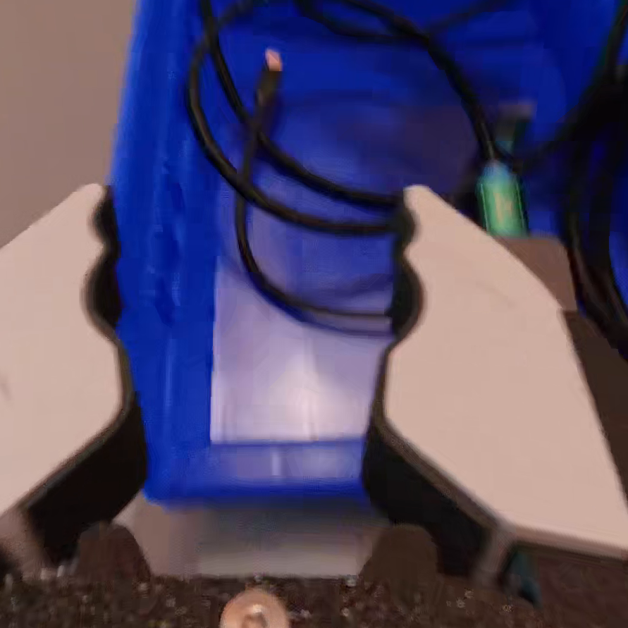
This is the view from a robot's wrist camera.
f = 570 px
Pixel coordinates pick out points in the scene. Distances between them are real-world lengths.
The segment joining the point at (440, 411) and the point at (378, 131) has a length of 23.8 centimetres.
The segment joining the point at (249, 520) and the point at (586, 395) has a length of 16.1 centimetres.
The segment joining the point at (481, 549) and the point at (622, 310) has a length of 20.0 centimetres.
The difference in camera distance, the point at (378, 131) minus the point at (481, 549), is 21.8 centimetres.
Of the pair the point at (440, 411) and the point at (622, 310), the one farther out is the point at (622, 310).
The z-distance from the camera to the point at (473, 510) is 6.8 centimetres.
